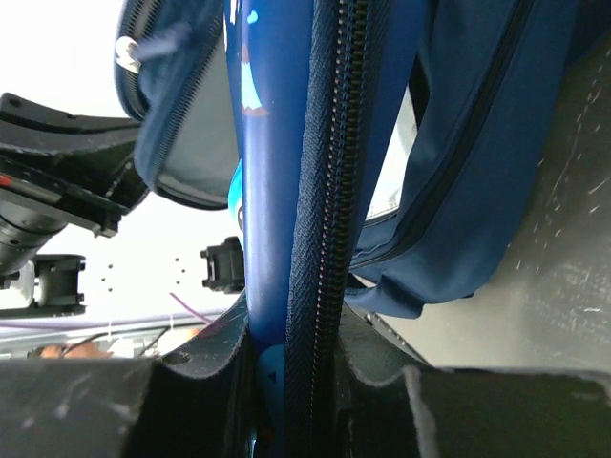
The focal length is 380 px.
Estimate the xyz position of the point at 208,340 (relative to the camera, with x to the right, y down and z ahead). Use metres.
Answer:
(-0.022, 0.024, 0.084)

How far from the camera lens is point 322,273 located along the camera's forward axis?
0.078 meters

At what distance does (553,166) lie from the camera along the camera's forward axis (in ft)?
0.656

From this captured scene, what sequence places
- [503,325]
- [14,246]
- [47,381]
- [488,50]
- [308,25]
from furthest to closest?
[14,246]
[503,325]
[488,50]
[308,25]
[47,381]

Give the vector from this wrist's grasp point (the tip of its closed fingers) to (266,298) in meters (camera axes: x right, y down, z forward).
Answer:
(-0.005, -0.005, -0.064)

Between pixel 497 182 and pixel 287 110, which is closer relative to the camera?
pixel 287 110

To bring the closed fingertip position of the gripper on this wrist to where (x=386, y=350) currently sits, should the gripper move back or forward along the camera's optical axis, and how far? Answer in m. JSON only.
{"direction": "back", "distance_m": 0.071}

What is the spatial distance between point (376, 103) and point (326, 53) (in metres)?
0.014

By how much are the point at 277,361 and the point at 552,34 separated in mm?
179

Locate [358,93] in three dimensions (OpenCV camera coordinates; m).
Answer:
(0.010, -0.026, 0.069)

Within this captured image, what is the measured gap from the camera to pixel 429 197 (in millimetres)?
187

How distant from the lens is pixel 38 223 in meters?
0.275

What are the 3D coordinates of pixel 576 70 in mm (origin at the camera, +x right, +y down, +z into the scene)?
(136, -81, 185)

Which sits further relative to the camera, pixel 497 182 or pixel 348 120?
pixel 497 182

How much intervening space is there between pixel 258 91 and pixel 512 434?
0.066m

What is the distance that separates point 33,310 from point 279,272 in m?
0.598

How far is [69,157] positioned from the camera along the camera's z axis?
0.248 m

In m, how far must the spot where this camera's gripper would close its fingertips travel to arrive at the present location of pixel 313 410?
0.069

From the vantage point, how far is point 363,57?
67 mm

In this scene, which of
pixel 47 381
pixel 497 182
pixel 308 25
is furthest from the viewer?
pixel 497 182

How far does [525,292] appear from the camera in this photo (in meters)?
0.222

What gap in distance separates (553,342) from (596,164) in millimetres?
98

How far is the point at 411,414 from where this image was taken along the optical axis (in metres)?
0.032

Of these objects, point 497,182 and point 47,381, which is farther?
point 497,182

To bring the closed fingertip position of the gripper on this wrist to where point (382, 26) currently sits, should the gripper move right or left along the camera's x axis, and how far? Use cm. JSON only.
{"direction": "right", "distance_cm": 1.8}

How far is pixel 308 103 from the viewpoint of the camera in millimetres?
71
